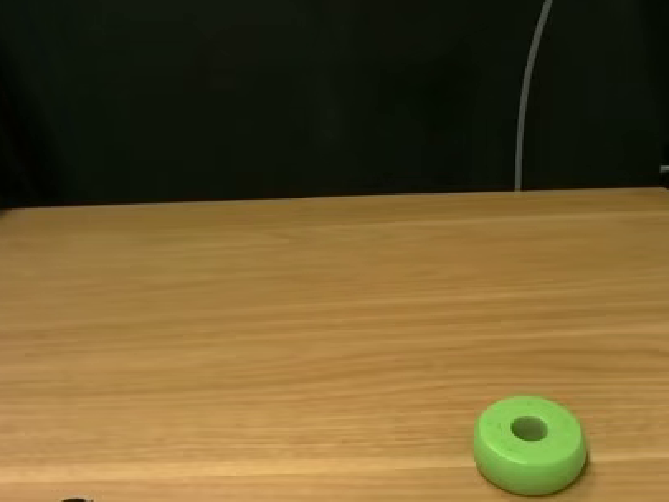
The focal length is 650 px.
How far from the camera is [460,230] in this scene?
0.535 meters

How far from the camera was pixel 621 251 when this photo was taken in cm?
47.7

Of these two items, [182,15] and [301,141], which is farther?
[301,141]

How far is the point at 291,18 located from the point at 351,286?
336 mm

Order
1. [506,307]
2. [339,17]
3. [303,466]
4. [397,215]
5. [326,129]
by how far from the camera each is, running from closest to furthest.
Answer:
[303,466], [506,307], [397,215], [339,17], [326,129]

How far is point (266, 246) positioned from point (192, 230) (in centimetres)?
8.1

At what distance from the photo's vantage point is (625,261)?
463mm

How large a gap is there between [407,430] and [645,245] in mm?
277

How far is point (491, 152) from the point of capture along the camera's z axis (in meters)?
0.709

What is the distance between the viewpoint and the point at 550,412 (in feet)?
0.969

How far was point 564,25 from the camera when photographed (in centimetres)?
63.9

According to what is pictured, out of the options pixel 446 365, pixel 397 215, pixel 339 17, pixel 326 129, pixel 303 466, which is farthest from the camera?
pixel 326 129

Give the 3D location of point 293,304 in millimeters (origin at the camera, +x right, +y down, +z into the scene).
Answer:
(-27, 37, 447)

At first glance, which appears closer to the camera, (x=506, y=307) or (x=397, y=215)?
(x=506, y=307)

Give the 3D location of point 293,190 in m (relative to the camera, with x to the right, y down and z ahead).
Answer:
(-0.045, -0.068, 0.752)

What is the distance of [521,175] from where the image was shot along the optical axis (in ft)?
2.301

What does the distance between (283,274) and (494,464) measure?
25.1 cm

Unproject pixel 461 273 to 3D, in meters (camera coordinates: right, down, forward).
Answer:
(0.094, 0.016, 0.469)

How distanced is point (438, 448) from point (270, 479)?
8.2 centimetres

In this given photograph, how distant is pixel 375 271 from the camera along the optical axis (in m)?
0.482

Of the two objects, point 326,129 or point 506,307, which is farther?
point 326,129

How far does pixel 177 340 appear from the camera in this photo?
41.7 centimetres
